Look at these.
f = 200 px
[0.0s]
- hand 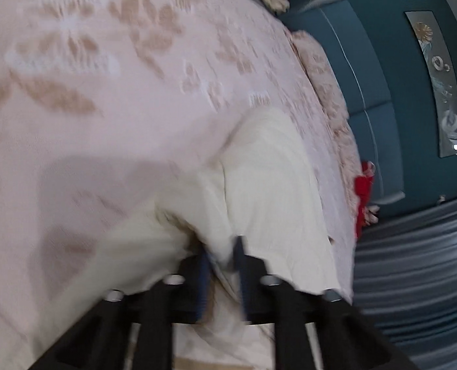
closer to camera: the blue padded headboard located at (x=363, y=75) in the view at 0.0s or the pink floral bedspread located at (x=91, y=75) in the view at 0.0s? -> the pink floral bedspread
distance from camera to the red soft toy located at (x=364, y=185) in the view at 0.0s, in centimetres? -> approximately 125.5 centimeters
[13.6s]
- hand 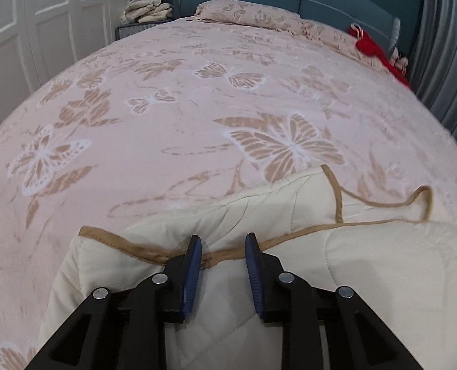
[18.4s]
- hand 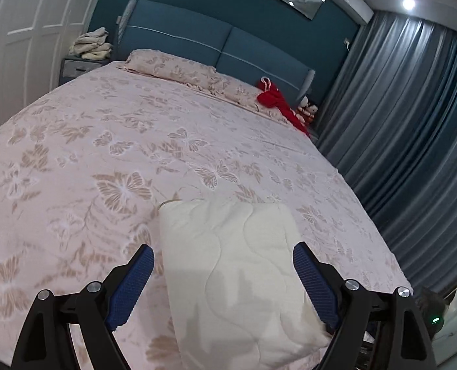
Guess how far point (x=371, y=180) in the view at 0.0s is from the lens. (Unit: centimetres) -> approximately 140.4 centimeters
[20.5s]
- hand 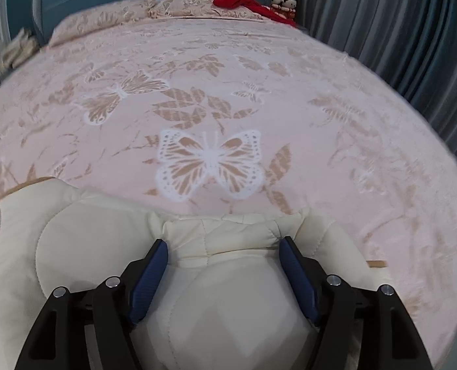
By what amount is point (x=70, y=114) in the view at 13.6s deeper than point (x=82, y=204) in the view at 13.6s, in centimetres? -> approximately 7.0 centimeters
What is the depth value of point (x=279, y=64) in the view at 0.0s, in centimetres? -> approximately 50.8 centimeters
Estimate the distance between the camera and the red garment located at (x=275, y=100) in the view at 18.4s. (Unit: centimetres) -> approximately 152.1 centimeters
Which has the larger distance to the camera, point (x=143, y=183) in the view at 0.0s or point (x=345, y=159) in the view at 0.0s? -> point (x=345, y=159) in the view at 0.0s
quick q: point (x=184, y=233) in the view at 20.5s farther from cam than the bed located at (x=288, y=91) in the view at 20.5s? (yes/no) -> no
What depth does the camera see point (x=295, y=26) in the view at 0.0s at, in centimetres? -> approximately 106.4 centimeters
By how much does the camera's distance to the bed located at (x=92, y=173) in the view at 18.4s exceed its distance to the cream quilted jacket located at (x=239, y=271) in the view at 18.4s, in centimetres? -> approximately 13.5 centimeters
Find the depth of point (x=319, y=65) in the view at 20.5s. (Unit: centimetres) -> approximately 47.0 centimeters
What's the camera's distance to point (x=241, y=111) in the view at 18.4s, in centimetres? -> approximately 131.6 centimeters
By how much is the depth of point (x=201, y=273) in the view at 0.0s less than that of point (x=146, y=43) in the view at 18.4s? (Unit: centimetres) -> 118.3 centimeters
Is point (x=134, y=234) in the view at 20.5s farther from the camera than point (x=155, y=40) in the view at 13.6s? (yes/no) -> no
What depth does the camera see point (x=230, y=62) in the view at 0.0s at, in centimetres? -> approximately 25.5 centimeters
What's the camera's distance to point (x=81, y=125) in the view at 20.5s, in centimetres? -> approximately 20.5 centimeters
